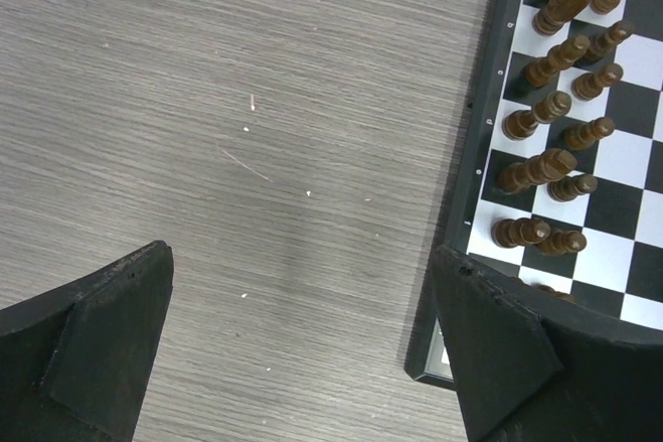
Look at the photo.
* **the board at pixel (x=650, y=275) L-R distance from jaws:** Right 20.2 cm
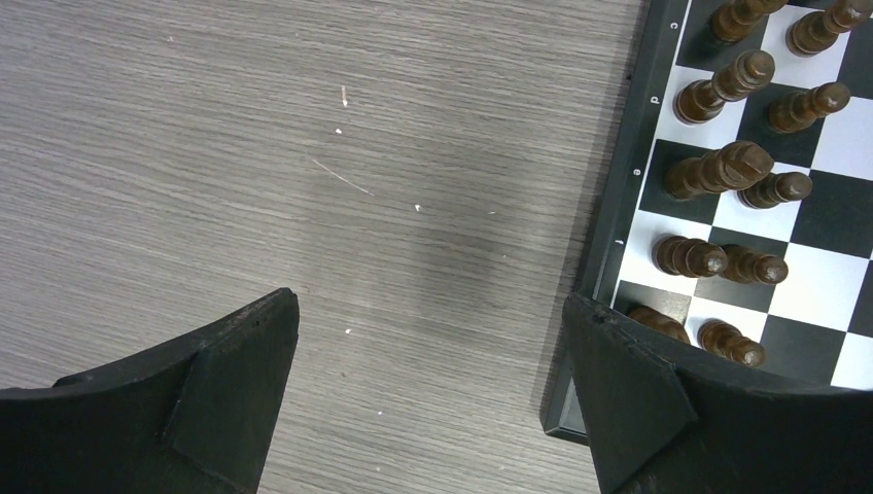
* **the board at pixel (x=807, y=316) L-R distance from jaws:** Right 16.0 cm
